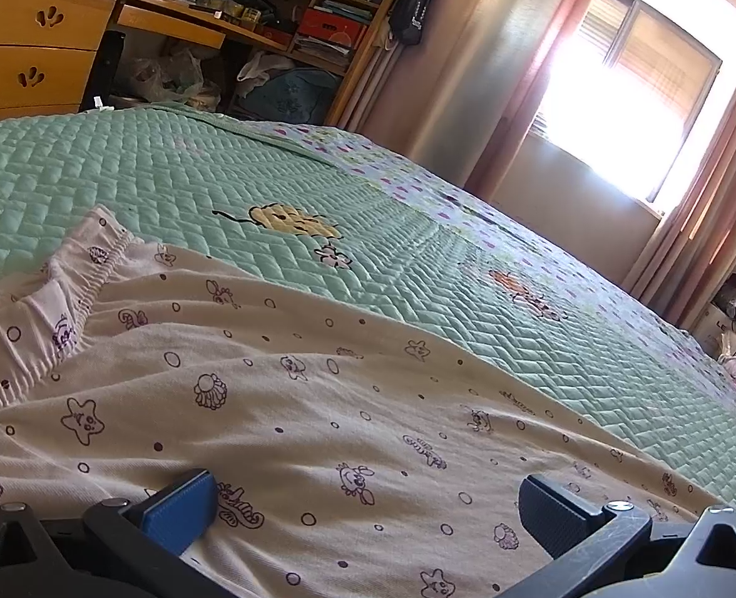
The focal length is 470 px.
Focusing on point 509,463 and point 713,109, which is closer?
point 509,463

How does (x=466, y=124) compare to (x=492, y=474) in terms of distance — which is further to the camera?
(x=466, y=124)

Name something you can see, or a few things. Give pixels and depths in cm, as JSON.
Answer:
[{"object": "gathered elastic waistband", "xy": [51, 323], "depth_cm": 13.1}]

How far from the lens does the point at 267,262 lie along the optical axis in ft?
0.953

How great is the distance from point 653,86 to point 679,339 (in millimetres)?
2189

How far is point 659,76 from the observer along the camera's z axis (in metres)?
2.393

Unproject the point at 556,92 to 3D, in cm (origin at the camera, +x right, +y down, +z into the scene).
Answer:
(100.4, -115.7, 223.6)

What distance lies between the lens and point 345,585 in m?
0.115

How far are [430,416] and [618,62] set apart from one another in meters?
3.170

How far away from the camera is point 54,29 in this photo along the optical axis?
2.627 feet

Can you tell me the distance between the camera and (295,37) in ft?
5.975

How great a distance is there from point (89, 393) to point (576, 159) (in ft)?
8.018

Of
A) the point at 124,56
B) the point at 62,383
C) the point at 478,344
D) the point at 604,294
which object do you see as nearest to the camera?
the point at 62,383

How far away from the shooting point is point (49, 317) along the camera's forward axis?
130 millimetres

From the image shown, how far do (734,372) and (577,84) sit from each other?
172.9 centimetres

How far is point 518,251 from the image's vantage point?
848mm

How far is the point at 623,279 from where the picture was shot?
2.201 meters

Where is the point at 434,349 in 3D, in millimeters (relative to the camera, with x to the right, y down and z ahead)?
(39, 29, 269)
